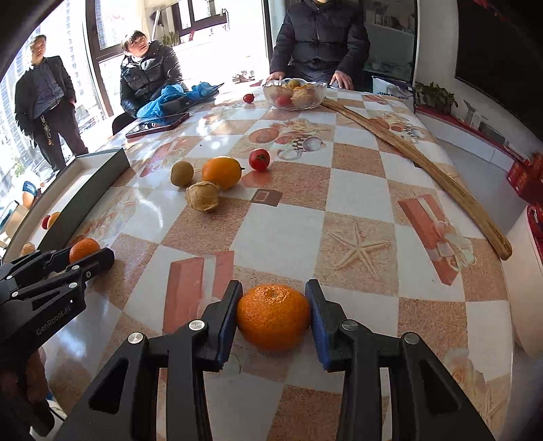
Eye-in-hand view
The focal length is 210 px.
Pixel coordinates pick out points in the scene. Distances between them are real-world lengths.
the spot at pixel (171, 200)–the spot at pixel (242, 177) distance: 78 millimetres
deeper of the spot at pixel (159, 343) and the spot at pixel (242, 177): the spot at pixel (242, 177)
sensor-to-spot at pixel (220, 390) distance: 90 millimetres
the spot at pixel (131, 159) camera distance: 279 millimetres
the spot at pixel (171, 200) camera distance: 195 millimetres
